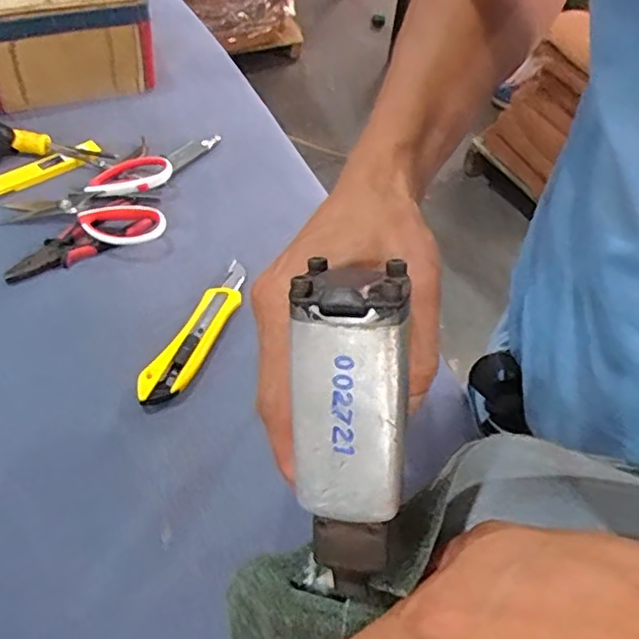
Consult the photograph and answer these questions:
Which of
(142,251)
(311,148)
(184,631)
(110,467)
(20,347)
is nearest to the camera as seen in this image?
(184,631)

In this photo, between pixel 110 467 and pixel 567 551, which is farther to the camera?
pixel 110 467

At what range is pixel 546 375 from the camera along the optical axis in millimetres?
393

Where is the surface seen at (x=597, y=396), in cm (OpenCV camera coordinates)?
(14.0, 3.8, 33.3)

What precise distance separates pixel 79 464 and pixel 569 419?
1.177 feet

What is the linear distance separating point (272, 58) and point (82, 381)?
187.9 centimetres

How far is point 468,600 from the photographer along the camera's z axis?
246 millimetres

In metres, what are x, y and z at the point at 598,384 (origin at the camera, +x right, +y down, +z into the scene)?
(0.140, 0.031, 0.329)

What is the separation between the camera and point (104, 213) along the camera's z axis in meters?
0.634

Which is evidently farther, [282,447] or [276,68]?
[276,68]

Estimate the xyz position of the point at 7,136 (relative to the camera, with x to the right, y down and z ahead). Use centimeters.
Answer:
(-36.1, -21.1, 68.5)

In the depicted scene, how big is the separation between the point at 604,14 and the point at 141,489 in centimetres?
42.6

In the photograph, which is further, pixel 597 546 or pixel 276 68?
pixel 276 68

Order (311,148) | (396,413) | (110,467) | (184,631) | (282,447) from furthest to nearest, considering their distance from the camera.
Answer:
1. (311,148)
2. (110,467)
3. (184,631)
4. (282,447)
5. (396,413)

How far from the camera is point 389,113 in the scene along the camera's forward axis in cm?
30.9

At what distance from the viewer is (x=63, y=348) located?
1.876ft

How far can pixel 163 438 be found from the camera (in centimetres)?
51.0

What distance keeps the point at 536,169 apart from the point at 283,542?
0.431m

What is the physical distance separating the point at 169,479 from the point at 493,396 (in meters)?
0.249

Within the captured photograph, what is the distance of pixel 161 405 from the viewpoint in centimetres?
52.8

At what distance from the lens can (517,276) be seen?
16.93 inches

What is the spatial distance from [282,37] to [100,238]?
184.3 centimetres

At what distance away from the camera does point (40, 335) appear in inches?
22.75
